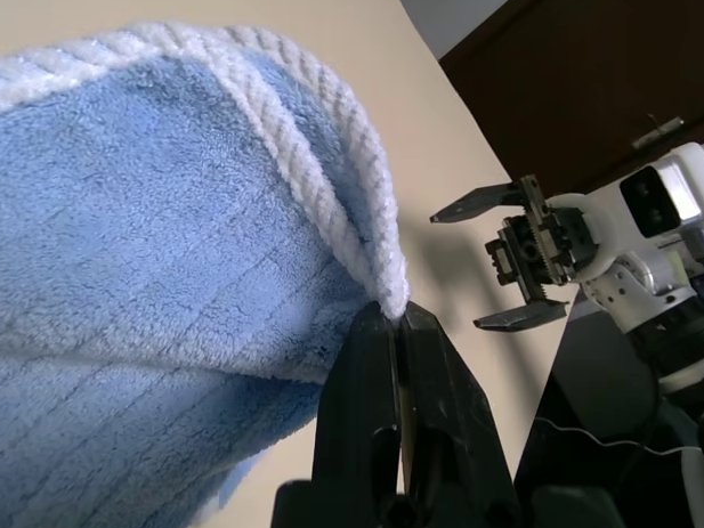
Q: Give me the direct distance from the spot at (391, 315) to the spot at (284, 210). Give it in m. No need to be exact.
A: 0.05 metres
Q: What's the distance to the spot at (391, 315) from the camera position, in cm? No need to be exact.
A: 11 centimetres
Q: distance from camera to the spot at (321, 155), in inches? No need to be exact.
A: 5 inches
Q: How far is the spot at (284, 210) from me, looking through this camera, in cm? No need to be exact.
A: 13 centimetres
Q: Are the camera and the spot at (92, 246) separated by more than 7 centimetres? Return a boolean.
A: true
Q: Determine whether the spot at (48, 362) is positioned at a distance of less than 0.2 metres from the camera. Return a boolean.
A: true
